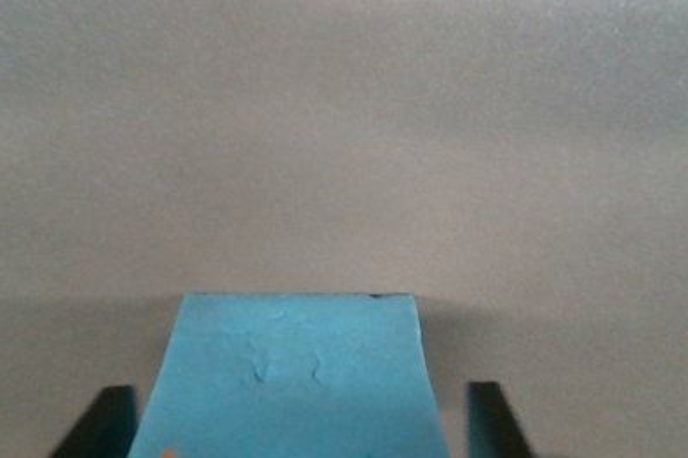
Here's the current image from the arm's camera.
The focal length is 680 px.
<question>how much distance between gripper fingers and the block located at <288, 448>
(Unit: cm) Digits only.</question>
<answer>4.7</answer>
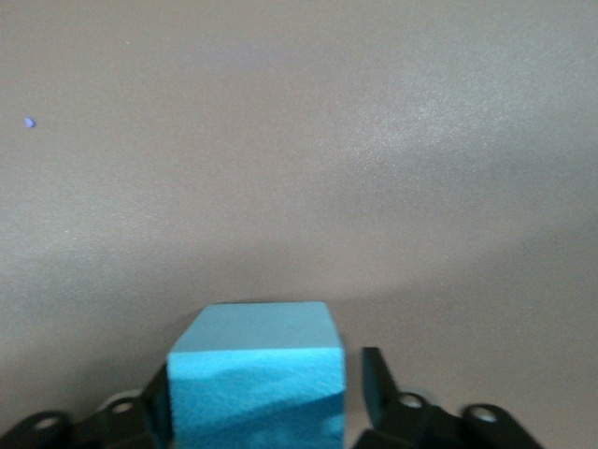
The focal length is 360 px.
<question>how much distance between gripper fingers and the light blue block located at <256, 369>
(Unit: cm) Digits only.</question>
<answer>4.4</answer>
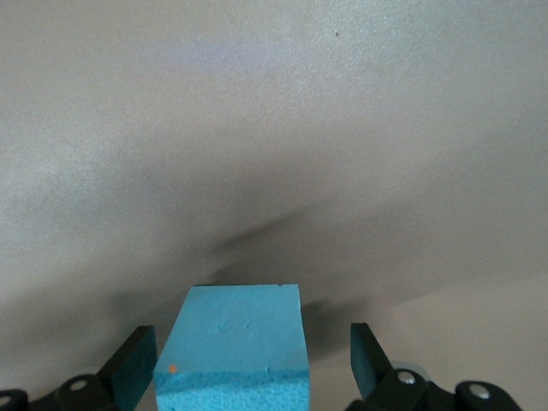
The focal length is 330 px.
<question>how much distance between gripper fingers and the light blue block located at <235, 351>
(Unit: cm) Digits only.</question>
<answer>3.6</answer>
